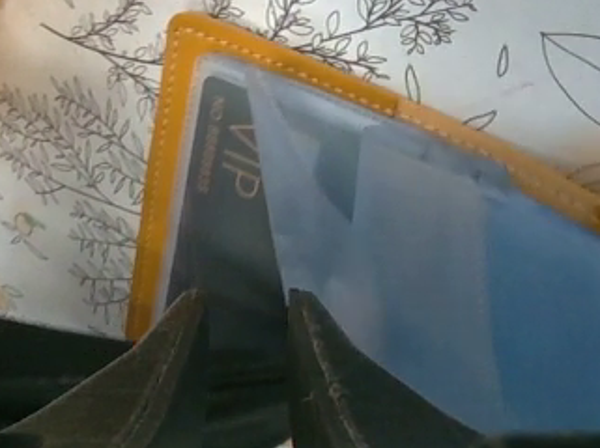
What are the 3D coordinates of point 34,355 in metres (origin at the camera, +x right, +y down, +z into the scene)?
(-0.055, 0.027, 0.148)

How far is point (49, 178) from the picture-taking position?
0.726ft

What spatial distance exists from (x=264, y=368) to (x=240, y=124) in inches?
2.22

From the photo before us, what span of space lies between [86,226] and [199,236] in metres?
0.05

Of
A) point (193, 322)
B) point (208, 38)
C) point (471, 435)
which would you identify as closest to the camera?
point (471, 435)

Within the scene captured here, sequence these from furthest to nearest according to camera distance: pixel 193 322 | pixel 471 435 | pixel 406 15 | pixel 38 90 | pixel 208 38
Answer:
1. pixel 38 90
2. pixel 208 38
3. pixel 406 15
4. pixel 193 322
5. pixel 471 435

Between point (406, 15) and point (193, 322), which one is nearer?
point (193, 322)

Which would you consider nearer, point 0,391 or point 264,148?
point 0,391

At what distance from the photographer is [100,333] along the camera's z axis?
23.3 cm

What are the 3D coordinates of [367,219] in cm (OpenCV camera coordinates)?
(1.3, -0.1, 14.9)

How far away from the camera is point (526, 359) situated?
0.14 meters

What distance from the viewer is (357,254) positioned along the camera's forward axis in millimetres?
151

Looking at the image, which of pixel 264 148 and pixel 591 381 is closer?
pixel 591 381

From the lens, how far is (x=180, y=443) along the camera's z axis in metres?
0.11

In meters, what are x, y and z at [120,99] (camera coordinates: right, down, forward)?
(-0.048, -0.033, 0.194)

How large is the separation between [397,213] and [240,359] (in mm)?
50

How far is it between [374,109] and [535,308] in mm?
52

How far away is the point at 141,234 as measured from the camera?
0.21 meters

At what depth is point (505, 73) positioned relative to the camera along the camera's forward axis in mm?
140

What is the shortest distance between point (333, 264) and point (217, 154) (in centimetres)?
4.2

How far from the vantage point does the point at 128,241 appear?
0.21m

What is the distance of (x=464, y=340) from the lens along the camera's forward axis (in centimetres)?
14.2

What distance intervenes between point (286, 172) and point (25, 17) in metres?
0.10
